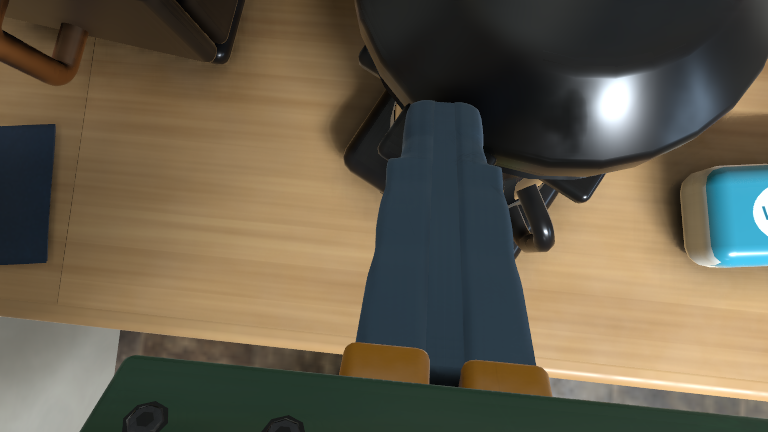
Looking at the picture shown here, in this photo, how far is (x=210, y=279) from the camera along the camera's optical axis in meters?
0.504

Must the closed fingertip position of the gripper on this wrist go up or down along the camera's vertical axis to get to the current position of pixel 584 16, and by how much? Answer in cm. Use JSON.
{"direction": "up", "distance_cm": 3.1}

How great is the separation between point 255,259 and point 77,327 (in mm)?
904

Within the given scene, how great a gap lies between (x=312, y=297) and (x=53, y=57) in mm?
306

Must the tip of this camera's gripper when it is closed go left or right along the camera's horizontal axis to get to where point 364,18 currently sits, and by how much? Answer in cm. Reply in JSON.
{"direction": "left", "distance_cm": 2.4}

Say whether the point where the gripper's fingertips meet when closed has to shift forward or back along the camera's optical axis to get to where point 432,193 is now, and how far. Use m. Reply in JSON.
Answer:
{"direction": "back", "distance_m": 0.047}

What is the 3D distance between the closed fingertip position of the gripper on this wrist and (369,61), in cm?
14.6

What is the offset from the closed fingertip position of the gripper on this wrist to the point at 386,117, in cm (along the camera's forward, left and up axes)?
(30.3, 1.6, 5.9)

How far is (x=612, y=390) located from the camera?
135.4 cm

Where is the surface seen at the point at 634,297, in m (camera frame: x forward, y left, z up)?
(0.485, -0.227, -0.074)

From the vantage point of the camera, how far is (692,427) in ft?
0.197

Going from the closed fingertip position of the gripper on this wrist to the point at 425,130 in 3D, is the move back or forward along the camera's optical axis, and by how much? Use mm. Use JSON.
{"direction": "back", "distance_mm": 22}

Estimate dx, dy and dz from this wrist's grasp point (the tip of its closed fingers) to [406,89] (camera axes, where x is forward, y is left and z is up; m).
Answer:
(0.010, 0.010, 0.014)

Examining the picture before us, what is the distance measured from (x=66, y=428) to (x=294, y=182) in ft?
3.411

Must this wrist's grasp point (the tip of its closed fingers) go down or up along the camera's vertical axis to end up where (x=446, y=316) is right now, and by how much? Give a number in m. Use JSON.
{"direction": "down", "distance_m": 0.044}

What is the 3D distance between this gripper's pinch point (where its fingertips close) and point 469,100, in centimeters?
1.3

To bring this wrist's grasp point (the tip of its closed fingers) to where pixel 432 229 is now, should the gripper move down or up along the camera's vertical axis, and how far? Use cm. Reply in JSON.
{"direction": "down", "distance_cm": 3.0}

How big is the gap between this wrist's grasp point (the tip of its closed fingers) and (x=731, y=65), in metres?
0.093

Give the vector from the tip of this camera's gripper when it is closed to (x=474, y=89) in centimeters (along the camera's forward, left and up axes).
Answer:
(0.0, -1.0, 1.2)

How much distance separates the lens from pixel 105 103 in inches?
20.56
